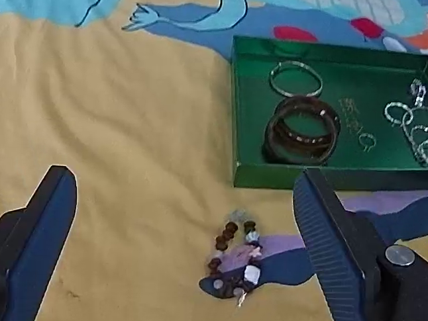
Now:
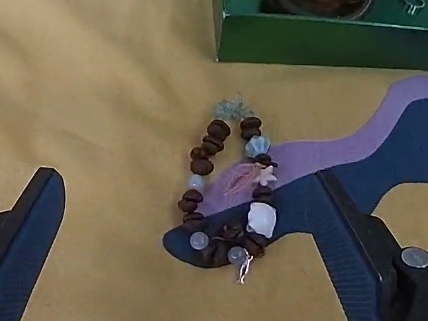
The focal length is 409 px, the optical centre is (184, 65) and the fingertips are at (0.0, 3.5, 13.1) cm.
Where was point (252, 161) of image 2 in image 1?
[249, 244]
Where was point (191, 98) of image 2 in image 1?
[217, 208]
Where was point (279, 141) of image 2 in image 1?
[265, 234]
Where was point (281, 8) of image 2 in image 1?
[274, 154]
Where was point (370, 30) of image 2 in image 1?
[325, 172]
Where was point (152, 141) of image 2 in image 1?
[194, 231]
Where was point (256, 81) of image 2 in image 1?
[255, 199]
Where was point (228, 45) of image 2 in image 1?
[239, 177]
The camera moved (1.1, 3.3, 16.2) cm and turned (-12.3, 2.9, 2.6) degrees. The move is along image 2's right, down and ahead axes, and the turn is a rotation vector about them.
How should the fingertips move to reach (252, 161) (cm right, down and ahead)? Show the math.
Same point in image 1: (249, 244)
Lens distortion: too large to triangulate
Depth by eye ≈ 18.4 cm
Right of the camera = (x − centre x) × depth / focal length = (252 − 184) × 18.4 / 409 = 3.1 cm
Down from the camera = (y − centre y) × depth / focal length = (161 − 65) × 18.4 / 409 = 4.3 cm
From the fingertips = (right, down, depth) − fingertips = (3.1, 4.3, 18.4) − (0.0, 3.5, 13.1) = (3.1, 0.8, 5.3) cm
Between the fingers? no
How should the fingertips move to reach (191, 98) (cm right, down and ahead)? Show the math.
Same point in image 1: (217, 208)
Lens distortion: too large to triangulate
Depth by eye ≈ 21.1 cm
Right of the camera = (x − centre x) × depth / focal length = (191 − 184) × 21.1 / 409 = 0.4 cm
Down from the camera = (y − centre y) × depth / focal length = (98 − 65) × 21.1 / 409 = 1.7 cm
From the fingertips = (right, down, depth) − fingertips = (0.4, 1.7, 21.1) − (0.0, 3.5, 13.1) = (0.4, -1.8, 8.0) cm
Between the fingers? no
